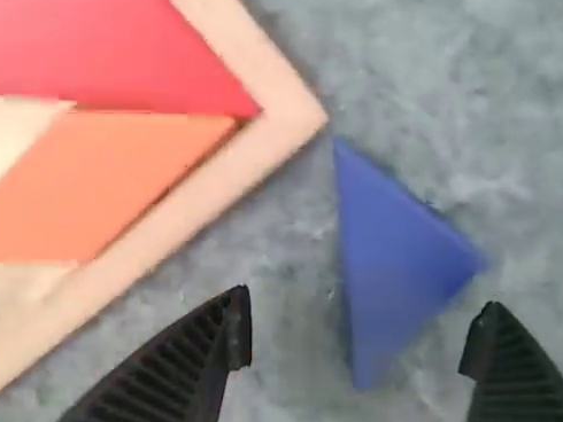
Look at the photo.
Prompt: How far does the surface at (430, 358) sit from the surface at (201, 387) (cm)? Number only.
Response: 8.4

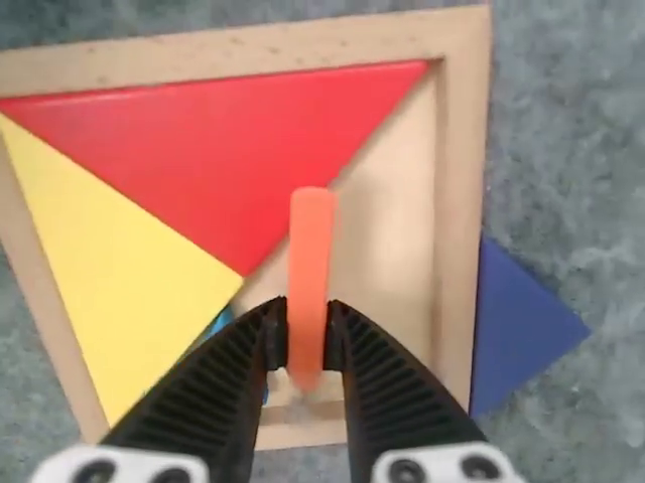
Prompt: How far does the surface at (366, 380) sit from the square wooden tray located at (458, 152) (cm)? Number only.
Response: 6.2

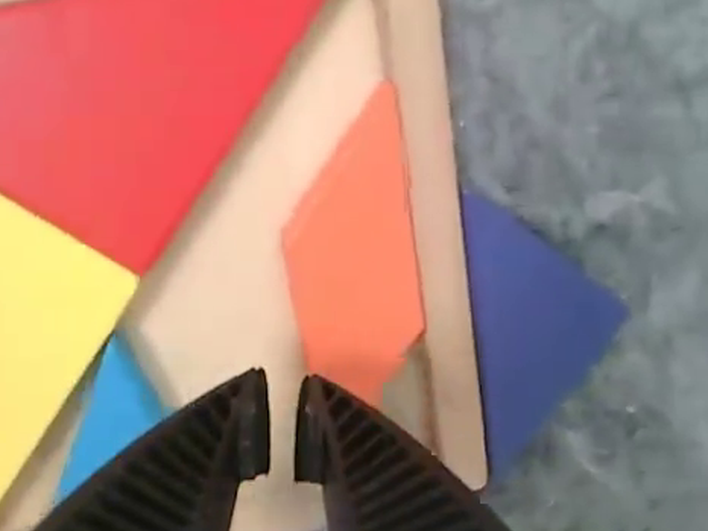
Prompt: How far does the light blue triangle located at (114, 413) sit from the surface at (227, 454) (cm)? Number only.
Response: 4.5

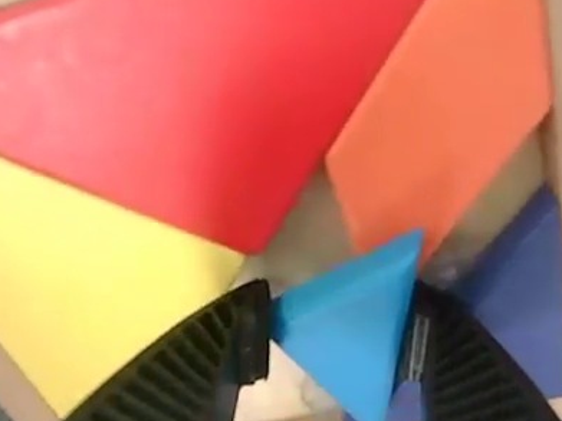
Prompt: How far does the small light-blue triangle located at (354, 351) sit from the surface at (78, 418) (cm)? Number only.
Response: 4.8

